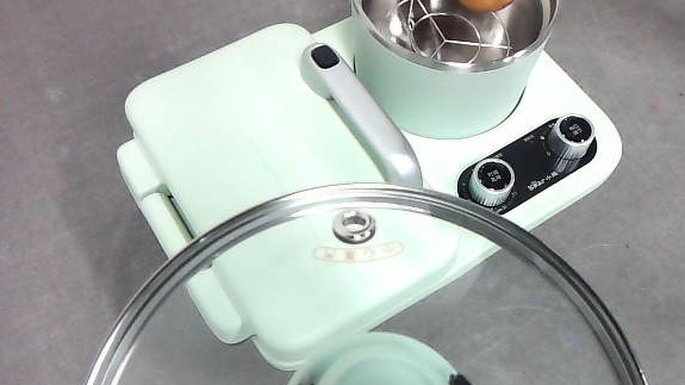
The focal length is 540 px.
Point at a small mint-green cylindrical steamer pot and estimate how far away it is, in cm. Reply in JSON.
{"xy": [442, 64], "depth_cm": 37.8}
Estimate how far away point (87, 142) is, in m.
0.506
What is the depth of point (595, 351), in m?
0.162
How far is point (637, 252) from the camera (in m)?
0.487
